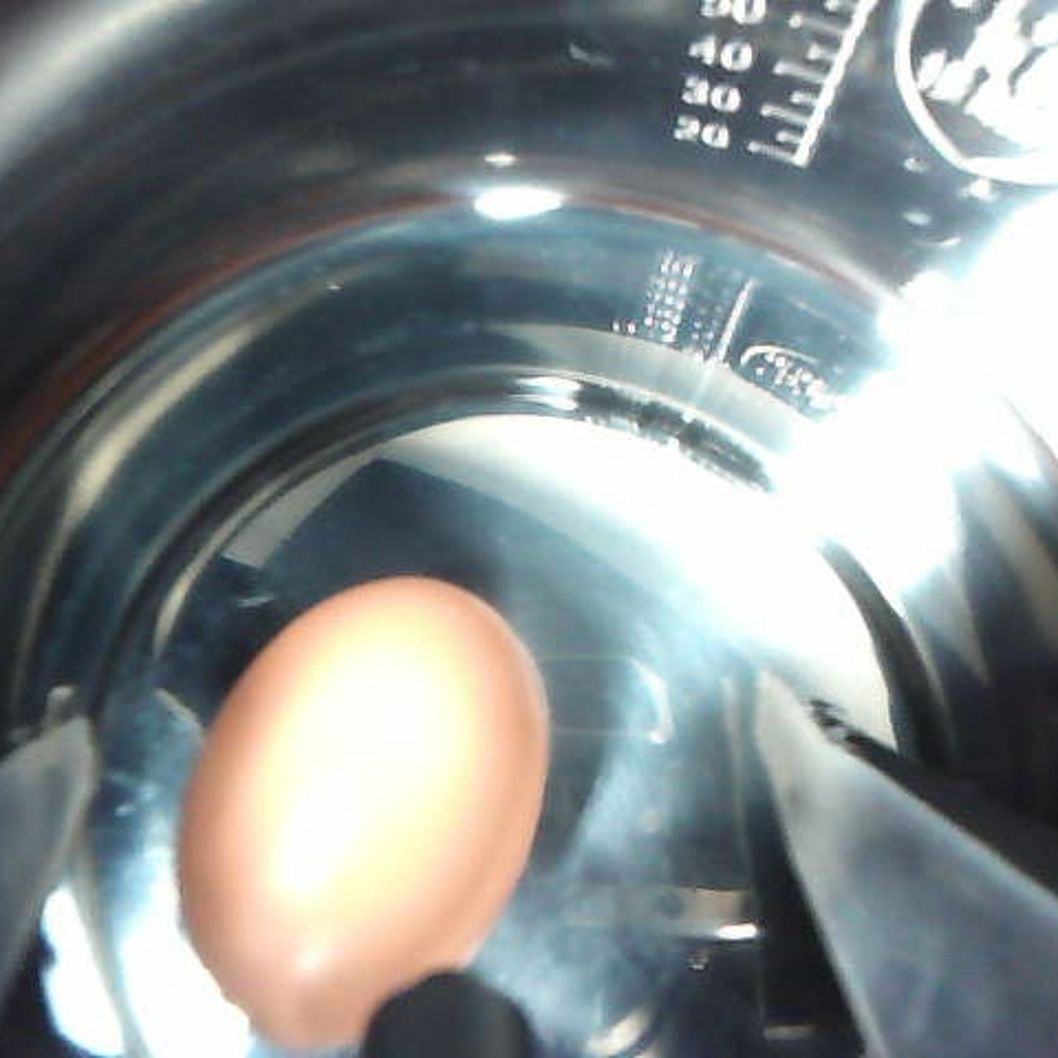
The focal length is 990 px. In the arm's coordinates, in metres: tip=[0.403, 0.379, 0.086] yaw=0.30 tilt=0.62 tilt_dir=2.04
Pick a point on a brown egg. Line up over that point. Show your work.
Brown egg: pixel (364, 805)
Going straight down, the gripper lands at: (431, 717)
Error right in the picture ≈ -0.005 m
Error up in the picture ≈ -0.011 m
Picture right, in the arm's axes = (cos(yaw), sin(yaw)) = (cos(0.30), sin(0.30)) = (0.955, 0.296)
Picture up, in the arm's axes = (-sin(yaw), cos(yaw)) = (-0.296, 0.955)
Move = error right · picture right + error up · picture up = -0.005 · (0.955, 0.296) + (-0.011) · (-0.296, 0.955) = (-0.002, -0.012) m
New position = tip + move = (0.403, 0.379) + (-0.002, -0.012) = (0.401, 0.367) m
Length of the move = √((-0.002)² + (-0.012)²) = 0.012 m
Lined up before the move (within 0.02 m)? 0.012 < 0.02, so yes
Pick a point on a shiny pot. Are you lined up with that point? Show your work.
Shiny pot: pixel (371, 287)
Going straight down, the gripper lands at: (431, 717)
Error right in the picture ≈ -0.009 m
Error up in the picture ≈ 0.060 m
Picture right, in the arm's axes = (cos(yaw), sin(yaw)) = (cos(0.30), sin(0.30)) = (0.955, 0.296)
Picture up, in the arm's axes = (-sin(yaw), cos(yaw)) = (-0.296, 0.955)
Move = error right · picture right + error up · picture up = -0.009 · (0.955, 0.296) + 0.060 · (-0.296, 0.955) = (-0.026, 0.055) m
New position = tip + move = (0.403, 0.379) + (-0.026, 0.055) = (0.377, 0.434) m
Length of the move = √((-0.026)² + 0.055²) = 0.061 m
Lined up (within 0.02 m)? 0.061 ≥ 0.02, so no
